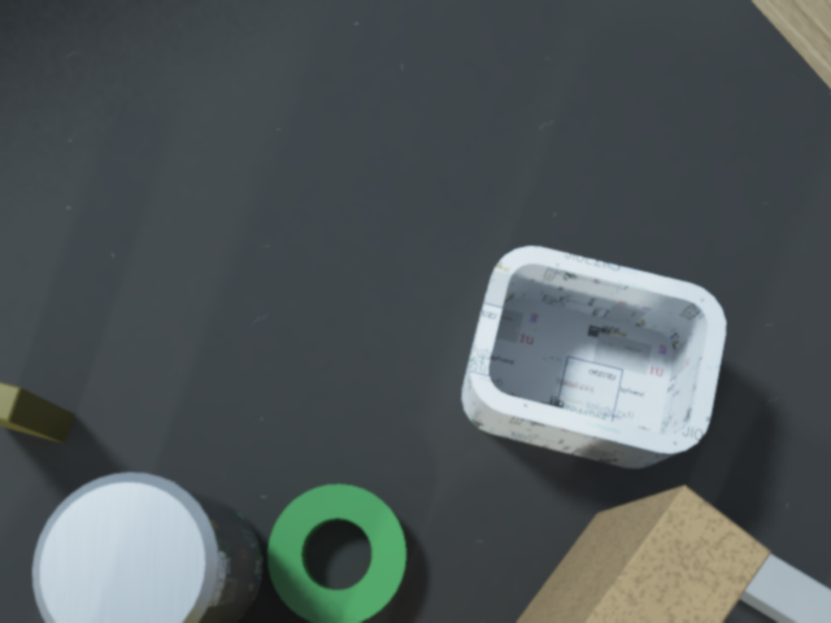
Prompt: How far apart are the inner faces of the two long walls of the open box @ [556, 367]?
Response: 60 mm

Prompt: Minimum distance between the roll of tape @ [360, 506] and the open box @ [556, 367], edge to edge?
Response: 58 mm

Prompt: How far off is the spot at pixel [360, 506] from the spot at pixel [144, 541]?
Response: 127 mm

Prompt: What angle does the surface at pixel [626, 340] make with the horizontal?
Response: 0 deg

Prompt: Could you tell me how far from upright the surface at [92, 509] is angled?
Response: 90 deg

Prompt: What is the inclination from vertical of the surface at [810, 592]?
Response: 90 deg

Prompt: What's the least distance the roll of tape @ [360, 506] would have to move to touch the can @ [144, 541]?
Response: 5 mm

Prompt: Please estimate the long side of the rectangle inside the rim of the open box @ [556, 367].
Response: 88 mm

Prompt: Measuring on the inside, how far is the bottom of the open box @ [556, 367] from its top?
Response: 57 mm

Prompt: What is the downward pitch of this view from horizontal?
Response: 75 deg

